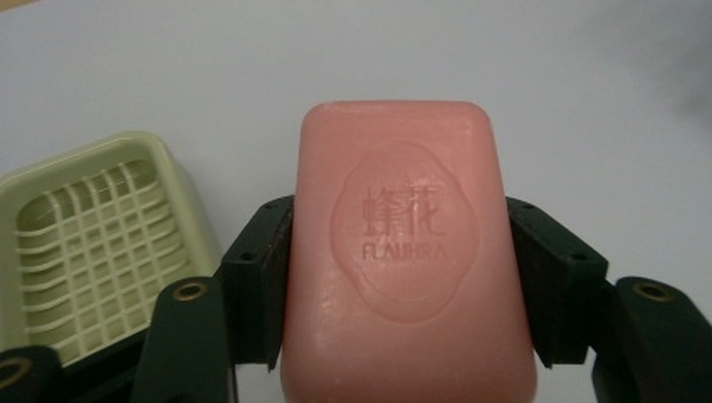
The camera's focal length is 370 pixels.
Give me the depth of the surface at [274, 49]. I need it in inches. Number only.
10.4
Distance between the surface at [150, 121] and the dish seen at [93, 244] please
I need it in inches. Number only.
3.6
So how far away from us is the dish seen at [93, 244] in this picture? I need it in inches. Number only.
6.7
